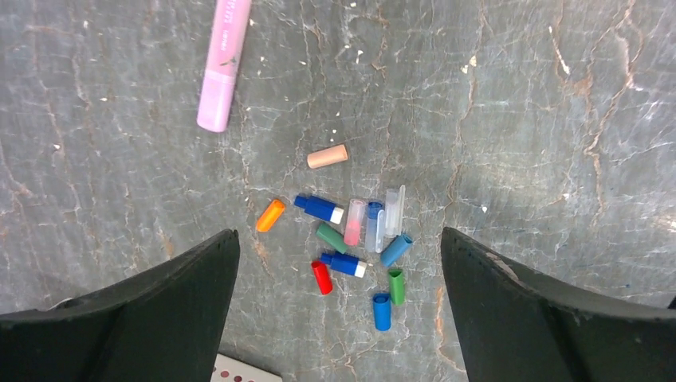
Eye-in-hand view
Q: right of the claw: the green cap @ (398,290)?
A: Yes
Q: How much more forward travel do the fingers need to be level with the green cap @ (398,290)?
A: Approx. 43 mm
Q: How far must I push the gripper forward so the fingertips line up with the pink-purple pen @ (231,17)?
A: Approx. 169 mm
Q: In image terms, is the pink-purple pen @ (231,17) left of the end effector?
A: Yes
